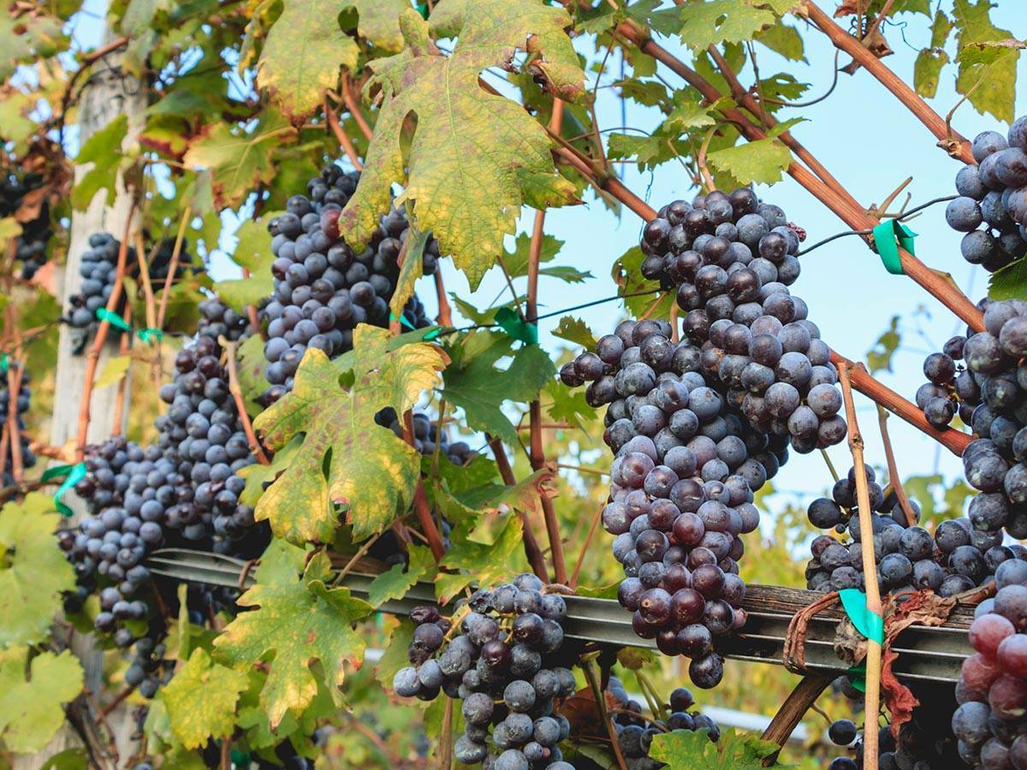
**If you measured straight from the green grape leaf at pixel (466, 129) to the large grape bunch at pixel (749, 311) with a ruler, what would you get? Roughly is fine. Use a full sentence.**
Measured point to point, the green grape leaf at pixel (466, 129) and the large grape bunch at pixel (749, 311) are 15cm apart.

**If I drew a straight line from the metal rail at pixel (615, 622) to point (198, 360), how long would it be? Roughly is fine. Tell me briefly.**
The metal rail at pixel (615, 622) and point (198, 360) are 38cm apart.

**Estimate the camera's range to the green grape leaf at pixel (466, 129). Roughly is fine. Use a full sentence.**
The green grape leaf at pixel (466, 129) appears at a camera distance of 66cm.

